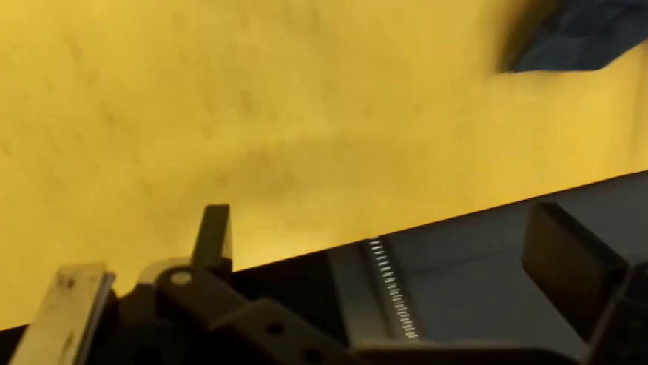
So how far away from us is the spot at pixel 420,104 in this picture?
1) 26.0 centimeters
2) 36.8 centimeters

2) 36.8 centimeters

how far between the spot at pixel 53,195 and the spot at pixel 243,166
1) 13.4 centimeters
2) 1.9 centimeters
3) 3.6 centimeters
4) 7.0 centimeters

1) 13.4 centimeters

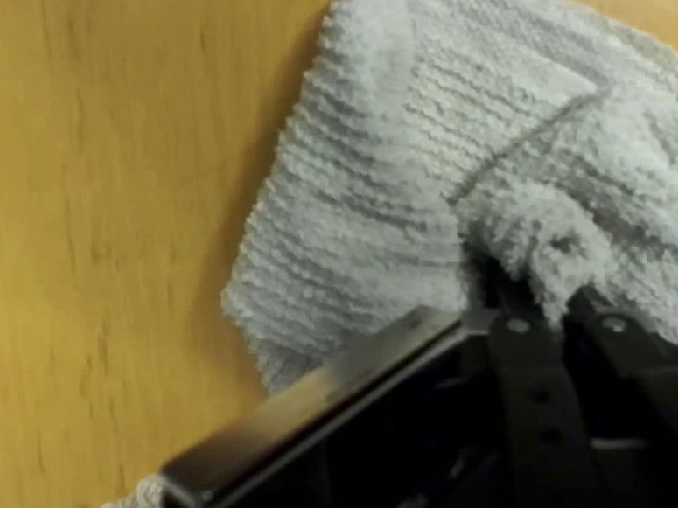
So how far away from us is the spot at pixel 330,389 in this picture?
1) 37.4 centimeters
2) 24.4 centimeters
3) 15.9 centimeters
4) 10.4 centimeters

4) 10.4 centimeters

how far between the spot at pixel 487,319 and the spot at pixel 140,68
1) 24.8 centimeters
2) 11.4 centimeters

2) 11.4 centimeters

